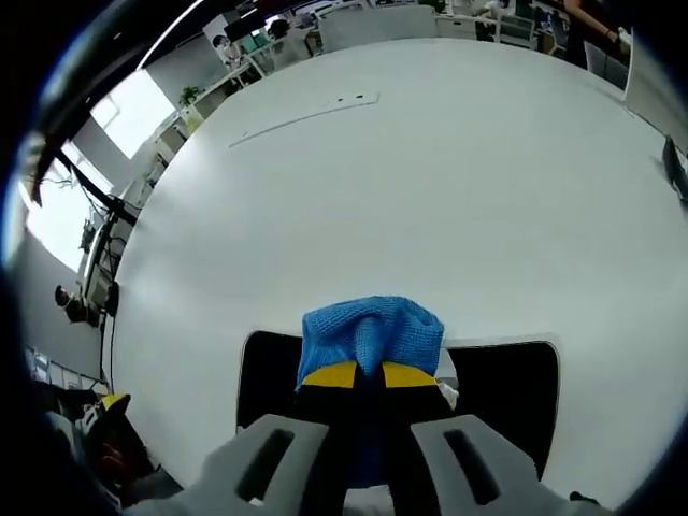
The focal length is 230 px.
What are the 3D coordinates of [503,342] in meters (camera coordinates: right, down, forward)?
(0.093, 0.051, 0.114)

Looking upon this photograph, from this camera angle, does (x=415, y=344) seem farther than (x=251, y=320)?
No

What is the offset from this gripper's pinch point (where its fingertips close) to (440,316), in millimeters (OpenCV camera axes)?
(43, -20, 8)

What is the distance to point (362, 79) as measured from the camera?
33.8cm

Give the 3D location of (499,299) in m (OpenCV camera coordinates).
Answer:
(0.096, 0.026, 0.128)

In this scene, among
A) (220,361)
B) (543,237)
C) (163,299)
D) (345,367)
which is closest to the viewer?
(345,367)

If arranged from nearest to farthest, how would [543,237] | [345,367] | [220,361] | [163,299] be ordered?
[345,367], [543,237], [220,361], [163,299]

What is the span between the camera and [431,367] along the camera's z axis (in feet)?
0.357

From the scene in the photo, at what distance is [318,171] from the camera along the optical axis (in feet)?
0.754

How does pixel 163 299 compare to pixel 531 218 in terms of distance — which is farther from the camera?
pixel 163 299

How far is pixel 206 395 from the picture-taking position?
15.3 cm

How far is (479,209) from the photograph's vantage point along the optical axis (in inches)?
6.27

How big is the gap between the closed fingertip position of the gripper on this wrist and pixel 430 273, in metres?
0.066

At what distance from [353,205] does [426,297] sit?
101 millimetres

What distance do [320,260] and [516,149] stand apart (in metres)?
0.233

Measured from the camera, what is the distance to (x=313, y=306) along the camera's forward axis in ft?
0.536

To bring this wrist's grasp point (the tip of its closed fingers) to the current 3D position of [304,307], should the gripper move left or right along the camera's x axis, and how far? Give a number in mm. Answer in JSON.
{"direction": "left", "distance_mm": 50}

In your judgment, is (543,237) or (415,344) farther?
(543,237)

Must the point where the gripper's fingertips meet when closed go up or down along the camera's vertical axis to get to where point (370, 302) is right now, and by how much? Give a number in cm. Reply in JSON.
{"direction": "up", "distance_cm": 3.5}

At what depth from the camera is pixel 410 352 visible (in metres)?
0.108

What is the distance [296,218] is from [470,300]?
0.165 m

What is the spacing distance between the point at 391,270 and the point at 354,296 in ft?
0.106

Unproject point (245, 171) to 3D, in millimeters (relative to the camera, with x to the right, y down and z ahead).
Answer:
(-162, -132, 283)

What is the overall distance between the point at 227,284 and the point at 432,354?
194mm

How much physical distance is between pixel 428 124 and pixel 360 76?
262mm

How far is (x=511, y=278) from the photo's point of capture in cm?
13.0

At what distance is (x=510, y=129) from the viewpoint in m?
0.189
